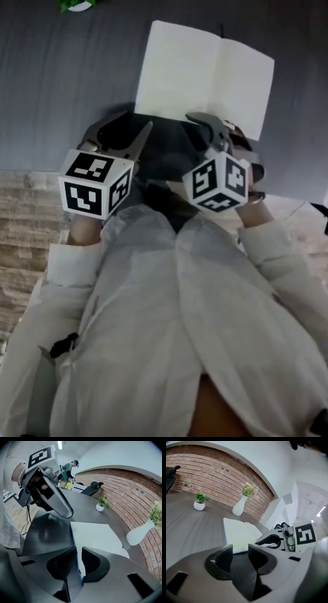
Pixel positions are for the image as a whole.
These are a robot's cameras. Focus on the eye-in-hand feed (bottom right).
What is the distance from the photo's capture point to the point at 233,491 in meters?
0.588

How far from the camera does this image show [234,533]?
0.667ft

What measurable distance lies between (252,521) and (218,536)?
0.473m

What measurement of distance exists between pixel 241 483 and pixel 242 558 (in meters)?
0.813

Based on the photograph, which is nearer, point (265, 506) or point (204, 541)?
point (204, 541)

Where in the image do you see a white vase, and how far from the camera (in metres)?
[240, 507], 0.435 metres

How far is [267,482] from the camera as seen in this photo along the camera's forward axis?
648 millimetres

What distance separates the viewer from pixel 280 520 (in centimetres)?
198.1

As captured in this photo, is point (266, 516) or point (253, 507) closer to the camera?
point (253, 507)

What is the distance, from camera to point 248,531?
28.3 centimetres

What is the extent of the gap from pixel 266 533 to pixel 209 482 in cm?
77.1

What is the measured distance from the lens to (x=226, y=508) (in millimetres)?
511

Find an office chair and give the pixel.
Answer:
(166,476)

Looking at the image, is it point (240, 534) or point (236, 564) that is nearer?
point (236, 564)

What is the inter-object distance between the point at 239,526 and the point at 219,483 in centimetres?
62.9

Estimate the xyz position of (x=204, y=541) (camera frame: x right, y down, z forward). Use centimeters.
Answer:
(-11.7, 5.6, 9.6)

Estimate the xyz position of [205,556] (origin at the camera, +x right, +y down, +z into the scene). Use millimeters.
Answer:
(-60, 52, 45)

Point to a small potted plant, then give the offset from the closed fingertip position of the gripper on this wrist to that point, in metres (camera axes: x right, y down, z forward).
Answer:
(200, 502), offset (-0.239, -0.156, 0.061)

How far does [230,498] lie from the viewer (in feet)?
2.067

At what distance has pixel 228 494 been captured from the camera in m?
0.580
